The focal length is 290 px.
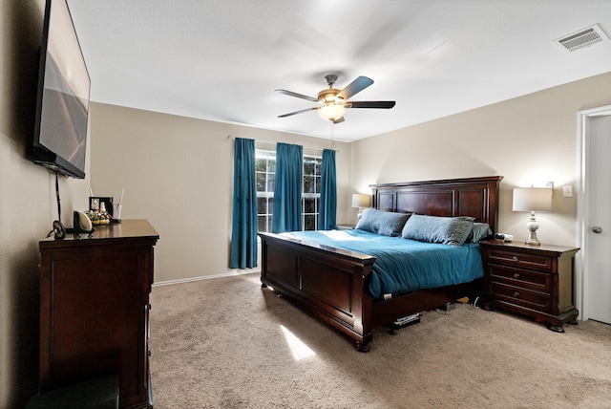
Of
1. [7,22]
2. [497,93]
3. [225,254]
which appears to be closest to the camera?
[7,22]

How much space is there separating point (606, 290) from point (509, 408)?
2.22 m

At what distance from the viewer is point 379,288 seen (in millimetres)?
2357

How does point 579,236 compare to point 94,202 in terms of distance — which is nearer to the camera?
point 94,202

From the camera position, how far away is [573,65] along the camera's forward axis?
2668mm

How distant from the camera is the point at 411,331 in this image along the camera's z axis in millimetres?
2666

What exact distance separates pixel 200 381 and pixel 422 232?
9.46 feet

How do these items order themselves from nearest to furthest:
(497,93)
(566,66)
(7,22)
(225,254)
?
(7,22) → (566,66) → (497,93) → (225,254)

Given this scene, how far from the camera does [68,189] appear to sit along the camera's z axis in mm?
2090

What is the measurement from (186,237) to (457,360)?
3.70m

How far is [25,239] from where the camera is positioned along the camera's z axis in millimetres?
1221

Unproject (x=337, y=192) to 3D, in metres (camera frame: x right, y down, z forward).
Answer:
(0.66, -0.25, 5.90)

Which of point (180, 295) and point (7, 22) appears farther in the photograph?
point (180, 295)

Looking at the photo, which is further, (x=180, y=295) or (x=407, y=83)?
(x=180, y=295)

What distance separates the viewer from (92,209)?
2209 mm

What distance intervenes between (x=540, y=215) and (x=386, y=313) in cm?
227

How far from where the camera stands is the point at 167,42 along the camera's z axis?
235cm

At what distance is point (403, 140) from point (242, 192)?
288cm

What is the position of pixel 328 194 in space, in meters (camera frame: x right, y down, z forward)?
(0.46, -0.20, 5.66)

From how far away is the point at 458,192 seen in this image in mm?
3916

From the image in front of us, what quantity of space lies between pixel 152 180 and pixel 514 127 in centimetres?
480

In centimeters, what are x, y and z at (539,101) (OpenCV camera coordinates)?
(268, -117, 326)

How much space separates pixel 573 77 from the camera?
115 inches
